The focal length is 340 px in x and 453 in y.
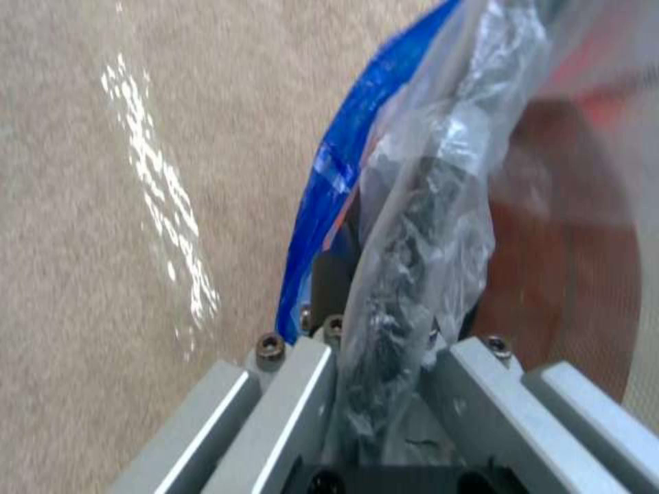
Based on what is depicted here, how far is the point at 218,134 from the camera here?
30.0cm

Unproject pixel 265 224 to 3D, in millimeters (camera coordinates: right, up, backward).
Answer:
(-59, 14, -309)

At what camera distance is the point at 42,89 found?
26.8 cm

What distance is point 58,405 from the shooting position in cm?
26.4

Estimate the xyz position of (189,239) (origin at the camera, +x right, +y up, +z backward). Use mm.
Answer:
(-122, 4, -293)

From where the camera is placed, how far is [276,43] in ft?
1.030

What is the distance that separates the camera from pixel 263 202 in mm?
309

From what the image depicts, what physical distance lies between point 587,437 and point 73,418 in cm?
33.4

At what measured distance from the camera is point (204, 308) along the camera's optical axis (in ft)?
0.968

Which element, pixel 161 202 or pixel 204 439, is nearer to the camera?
pixel 204 439

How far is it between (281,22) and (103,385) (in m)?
0.285

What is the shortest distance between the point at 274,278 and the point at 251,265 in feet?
0.076

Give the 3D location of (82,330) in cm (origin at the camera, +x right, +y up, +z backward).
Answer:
(-20.2, -5.2, -27.0)

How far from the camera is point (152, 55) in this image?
288 mm

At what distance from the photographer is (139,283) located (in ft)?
0.926

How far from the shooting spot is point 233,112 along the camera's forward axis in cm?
30.4

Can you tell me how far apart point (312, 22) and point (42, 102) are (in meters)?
0.234

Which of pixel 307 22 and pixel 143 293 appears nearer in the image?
pixel 143 293

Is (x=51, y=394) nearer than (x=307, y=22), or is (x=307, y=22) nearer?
(x=51, y=394)

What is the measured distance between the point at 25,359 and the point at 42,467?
2.54 inches

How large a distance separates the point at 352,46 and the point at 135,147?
212 mm
